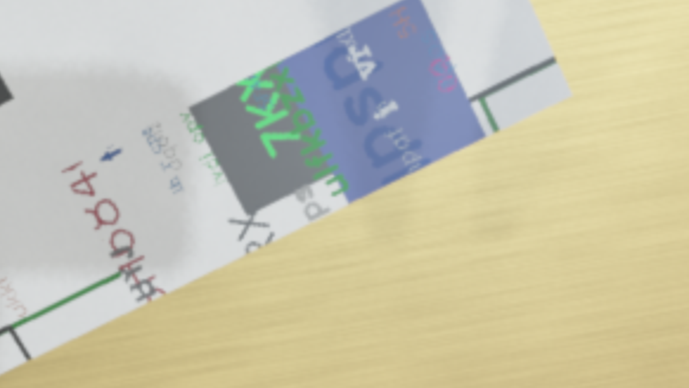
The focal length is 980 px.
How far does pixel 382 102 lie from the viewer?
15.1cm

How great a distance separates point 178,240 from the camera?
15.7 cm

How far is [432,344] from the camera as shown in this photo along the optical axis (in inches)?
6.23

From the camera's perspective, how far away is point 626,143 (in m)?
0.150

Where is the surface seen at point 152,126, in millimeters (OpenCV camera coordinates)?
(-29, -10, 154)

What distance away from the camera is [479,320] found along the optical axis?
15.7 centimetres

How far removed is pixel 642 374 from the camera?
0.515 ft

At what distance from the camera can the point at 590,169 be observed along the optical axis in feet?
0.497

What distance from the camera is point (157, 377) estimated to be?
16.2 cm

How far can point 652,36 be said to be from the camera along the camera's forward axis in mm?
147
